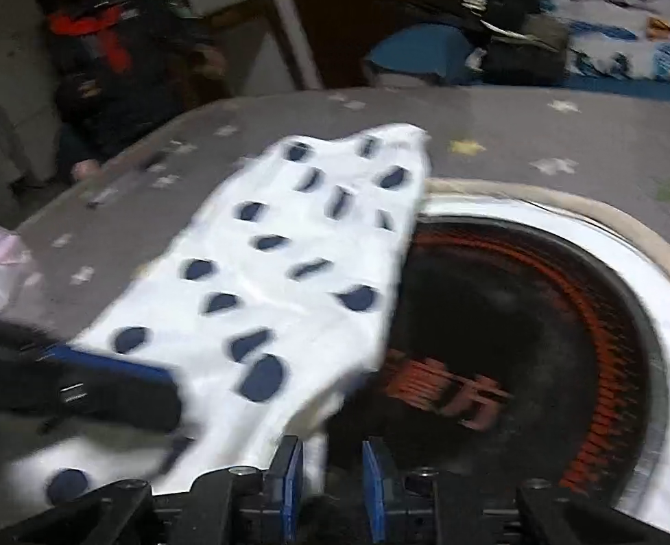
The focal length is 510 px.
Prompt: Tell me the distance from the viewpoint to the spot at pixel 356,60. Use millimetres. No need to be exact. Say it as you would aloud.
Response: two thousand four hundred ninety-one millimetres

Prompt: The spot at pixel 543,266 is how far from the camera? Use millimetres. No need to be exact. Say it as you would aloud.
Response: two hundred thirty-five millimetres

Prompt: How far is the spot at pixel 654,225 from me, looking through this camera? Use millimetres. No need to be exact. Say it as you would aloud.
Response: two hundred twenty-eight millimetres

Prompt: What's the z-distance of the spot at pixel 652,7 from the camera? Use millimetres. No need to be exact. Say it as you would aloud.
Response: one thousand two hundred four millimetres

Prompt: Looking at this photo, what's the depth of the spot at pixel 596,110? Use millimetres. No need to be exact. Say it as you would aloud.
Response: three hundred fifty-five millimetres

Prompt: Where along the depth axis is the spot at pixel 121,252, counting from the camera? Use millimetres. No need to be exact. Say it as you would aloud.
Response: three hundred eighty-eight millimetres

